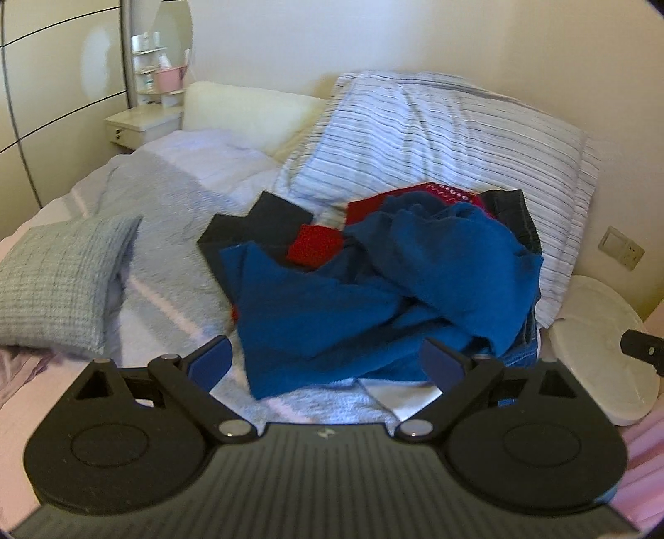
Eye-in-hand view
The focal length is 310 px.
the spot at pixel (x=322, y=381) depth from viewpoint: 43 cm
the grey cushion near (x=62, y=285) z-depth: 42 cm
depth reading for the spot at pixel (x=74, y=214): 75 cm
deeper of the spot at pixel (x=159, y=86) and the spot at pixel (x=306, y=28): the spot at pixel (x=159, y=86)
the spot at pixel (x=555, y=229) camera depth: 52 cm
the spot at pixel (x=354, y=436) depth from viewpoint: 6 cm
the spot at pixel (x=473, y=259) camera distance: 38 cm
